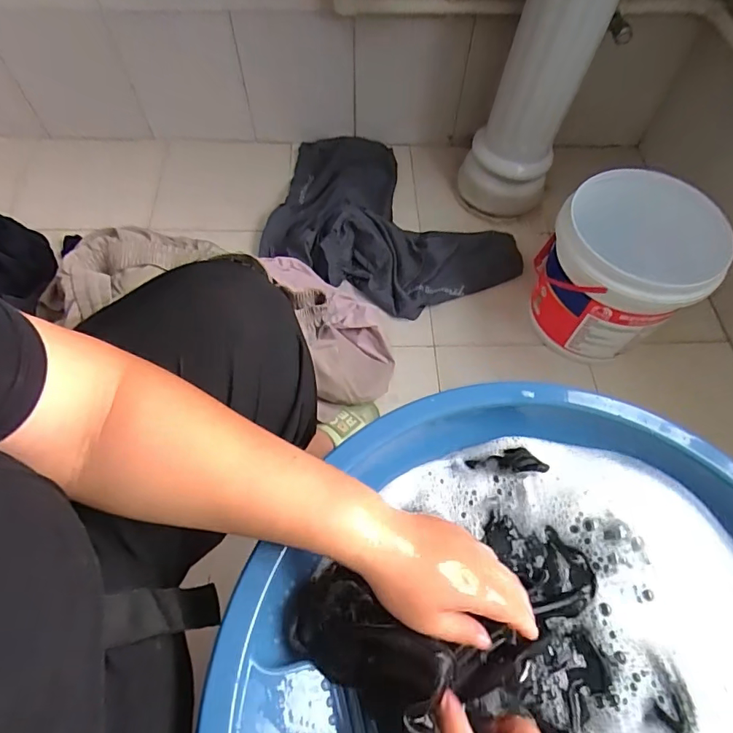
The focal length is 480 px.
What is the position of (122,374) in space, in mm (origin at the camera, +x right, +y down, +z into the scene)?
(-157, 5, 312)

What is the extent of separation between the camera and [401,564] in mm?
316

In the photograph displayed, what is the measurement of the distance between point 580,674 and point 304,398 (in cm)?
32.8

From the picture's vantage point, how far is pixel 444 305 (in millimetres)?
996

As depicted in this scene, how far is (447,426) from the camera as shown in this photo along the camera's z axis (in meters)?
0.431

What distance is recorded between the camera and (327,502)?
1.055 feet

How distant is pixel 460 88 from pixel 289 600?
1214mm

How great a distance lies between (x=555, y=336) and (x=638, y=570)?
0.578 meters

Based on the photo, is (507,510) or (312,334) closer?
(507,510)

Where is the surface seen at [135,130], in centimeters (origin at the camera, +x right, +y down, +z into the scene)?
(-59.5, -61.1, 124.1)

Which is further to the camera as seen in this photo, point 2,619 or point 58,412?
point 58,412

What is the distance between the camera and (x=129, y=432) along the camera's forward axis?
0.994 ft

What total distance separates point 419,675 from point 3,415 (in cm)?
29.3

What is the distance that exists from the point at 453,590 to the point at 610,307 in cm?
63.0

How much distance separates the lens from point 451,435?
444 mm

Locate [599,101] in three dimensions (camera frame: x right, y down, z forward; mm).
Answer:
(489, -557, 1010)

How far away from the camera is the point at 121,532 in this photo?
0.360m

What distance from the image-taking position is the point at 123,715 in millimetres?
280

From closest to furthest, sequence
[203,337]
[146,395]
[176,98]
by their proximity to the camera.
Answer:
[146,395] → [203,337] → [176,98]

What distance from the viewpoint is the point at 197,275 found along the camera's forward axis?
393 millimetres

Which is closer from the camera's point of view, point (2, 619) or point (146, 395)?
point (2, 619)

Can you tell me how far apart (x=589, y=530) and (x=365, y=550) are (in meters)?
0.227

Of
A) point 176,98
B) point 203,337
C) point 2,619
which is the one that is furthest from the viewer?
point 176,98
